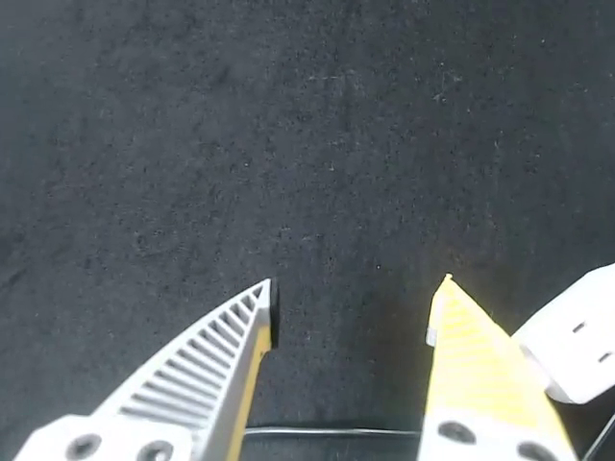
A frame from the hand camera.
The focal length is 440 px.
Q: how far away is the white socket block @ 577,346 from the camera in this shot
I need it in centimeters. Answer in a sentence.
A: Along the camera's viewing axis, the white socket block @ 577,346 is 15 centimetres out.
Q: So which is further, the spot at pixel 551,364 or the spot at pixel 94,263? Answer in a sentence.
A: Of the two, the spot at pixel 551,364 and the spot at pixel 94,263, the farther is the spot at pixel 94,263.
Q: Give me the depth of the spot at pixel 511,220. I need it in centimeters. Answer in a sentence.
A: The image puts the spot at pixel 511,220 at a depth of 18 centimetres.
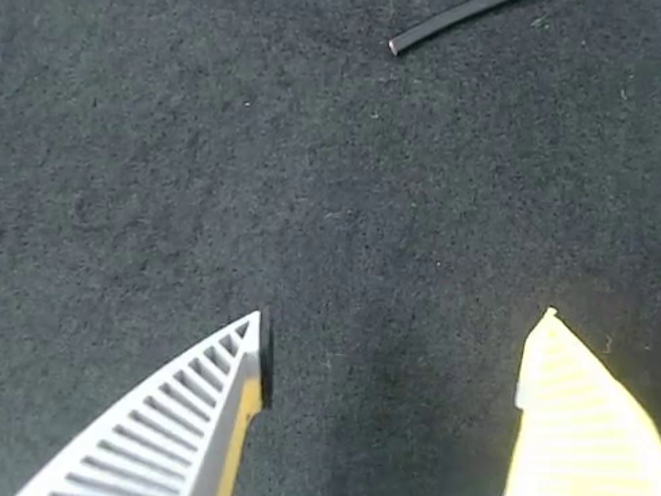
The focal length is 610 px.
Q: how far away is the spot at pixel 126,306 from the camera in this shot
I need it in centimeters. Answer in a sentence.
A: Along the camera's viewing axis, the spot at pixel 126,306 is 17 centimetres out.
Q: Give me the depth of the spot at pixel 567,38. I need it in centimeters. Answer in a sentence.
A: The image puts the spot at pixel 567,38 at a depth of 19 centimetres.
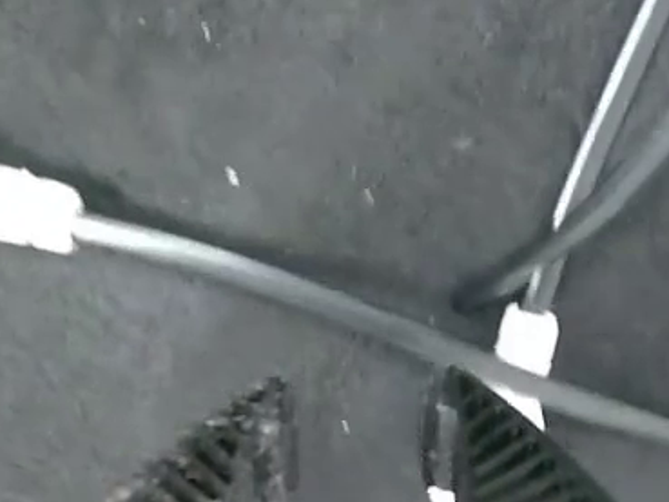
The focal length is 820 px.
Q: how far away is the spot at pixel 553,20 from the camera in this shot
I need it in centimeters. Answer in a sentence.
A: Along the camera's viewing axis, the spot at pixel 553,20 is 13 centimetres out.
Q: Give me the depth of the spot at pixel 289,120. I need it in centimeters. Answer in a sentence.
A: The image puts the spot at pixel 289,120 at a depth of 14 centimetres.
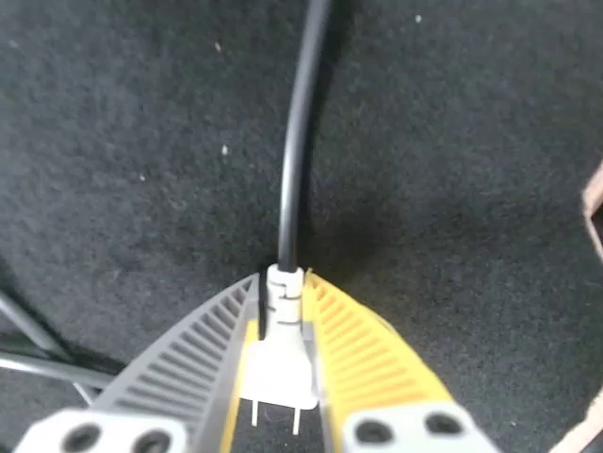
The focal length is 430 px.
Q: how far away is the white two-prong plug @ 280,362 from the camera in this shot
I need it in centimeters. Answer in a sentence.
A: Along the camera's viewing axis, the white two-prong plug @ 280,362 is 12 centimetres out.
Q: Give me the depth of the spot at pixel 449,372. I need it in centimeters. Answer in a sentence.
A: The image puts the spot at pixel 449,372 at a depth of 14 centimetres.
